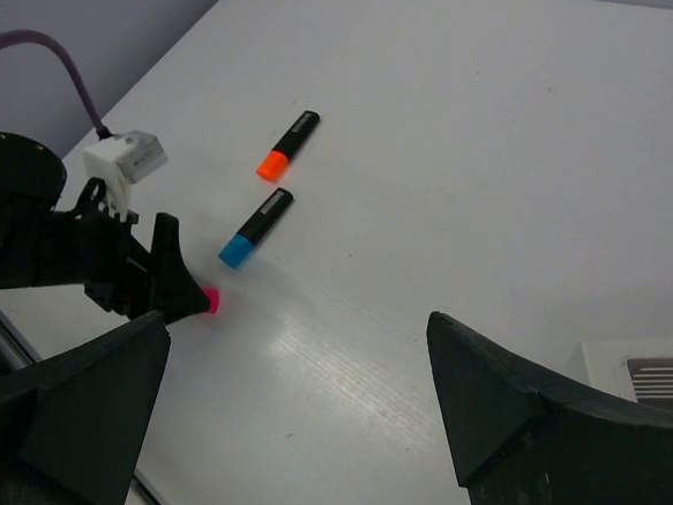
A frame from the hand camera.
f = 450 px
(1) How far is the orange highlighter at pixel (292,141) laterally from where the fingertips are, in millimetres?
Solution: left: 22mm
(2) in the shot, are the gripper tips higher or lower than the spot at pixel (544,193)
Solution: lower
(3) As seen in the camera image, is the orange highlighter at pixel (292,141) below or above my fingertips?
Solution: above
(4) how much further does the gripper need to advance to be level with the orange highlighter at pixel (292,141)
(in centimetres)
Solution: 37.4cm
